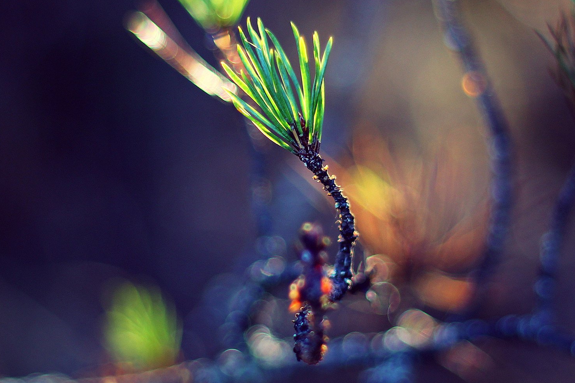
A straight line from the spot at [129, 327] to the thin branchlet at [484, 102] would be 0.21 m long.
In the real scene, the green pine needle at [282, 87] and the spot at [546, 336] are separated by 0.14 m, point to point.
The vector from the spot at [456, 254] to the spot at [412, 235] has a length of 0.03 m.
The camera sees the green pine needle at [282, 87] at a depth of 0.11 m.
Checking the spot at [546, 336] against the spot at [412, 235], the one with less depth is the spot at [546, 336].
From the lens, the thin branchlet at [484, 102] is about 0.17 m away.
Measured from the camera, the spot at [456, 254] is 0.24 m away.
